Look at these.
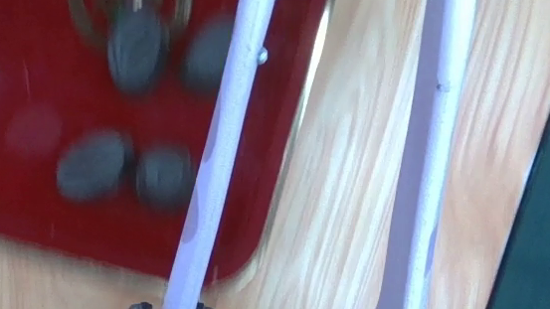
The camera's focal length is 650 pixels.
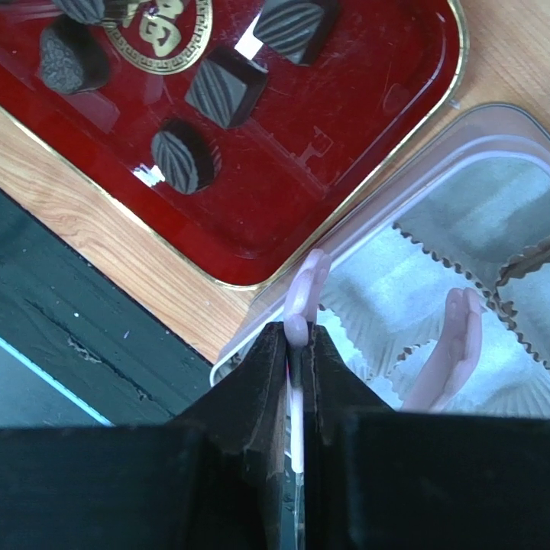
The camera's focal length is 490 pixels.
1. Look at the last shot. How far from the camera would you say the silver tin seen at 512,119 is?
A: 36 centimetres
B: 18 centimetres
B
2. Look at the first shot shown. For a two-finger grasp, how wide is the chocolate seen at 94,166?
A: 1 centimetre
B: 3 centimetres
B
